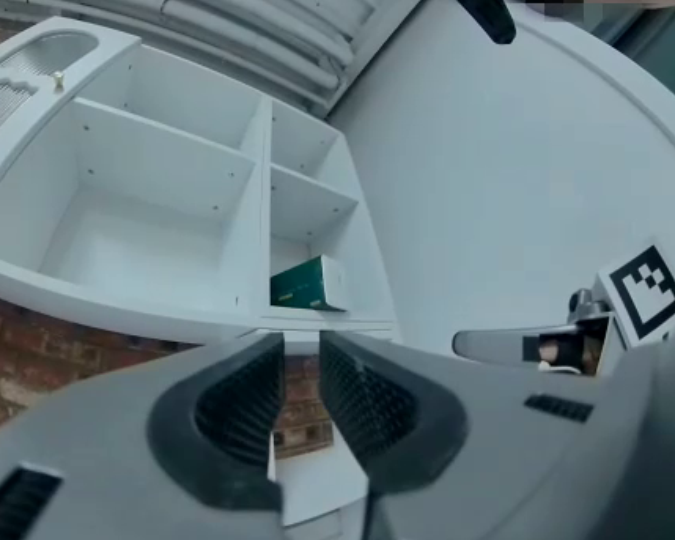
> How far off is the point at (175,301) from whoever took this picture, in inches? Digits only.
18.3
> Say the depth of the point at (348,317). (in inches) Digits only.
17.0
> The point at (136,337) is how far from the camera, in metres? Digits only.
0.430
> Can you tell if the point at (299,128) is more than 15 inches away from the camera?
Yes.
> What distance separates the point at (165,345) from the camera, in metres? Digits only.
0.469
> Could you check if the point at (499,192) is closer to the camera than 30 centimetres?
No.
